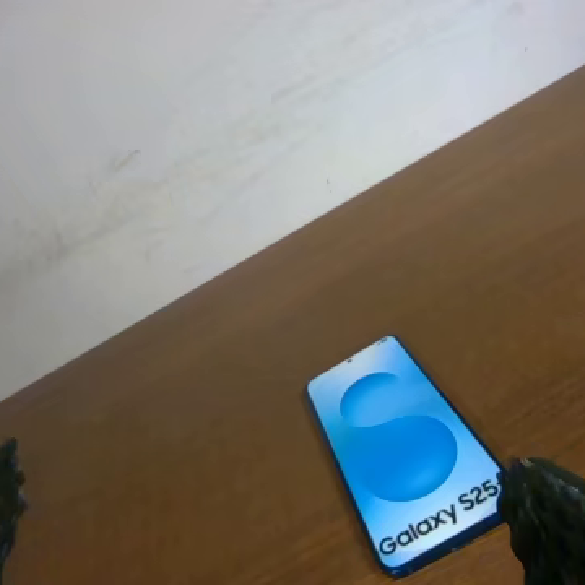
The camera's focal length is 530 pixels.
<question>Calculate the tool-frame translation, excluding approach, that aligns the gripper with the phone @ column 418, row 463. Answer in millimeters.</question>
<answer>Right: 80 mm, down: 138 mm</answer>
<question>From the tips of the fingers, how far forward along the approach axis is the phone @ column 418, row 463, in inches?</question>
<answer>5.8 in</answer>
